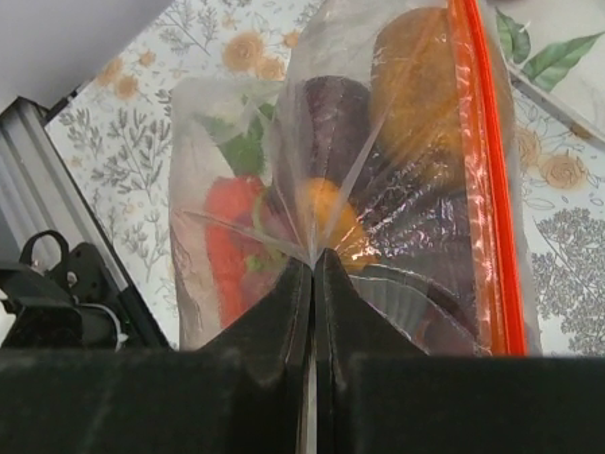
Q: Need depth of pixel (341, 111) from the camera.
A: 15.2 centimetres
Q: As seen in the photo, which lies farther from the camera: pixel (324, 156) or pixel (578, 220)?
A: pixel (578, 220)
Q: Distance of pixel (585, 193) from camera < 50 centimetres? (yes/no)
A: yes
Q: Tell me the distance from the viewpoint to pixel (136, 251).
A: 52.4 centimetres
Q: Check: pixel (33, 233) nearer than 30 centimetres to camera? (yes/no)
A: no
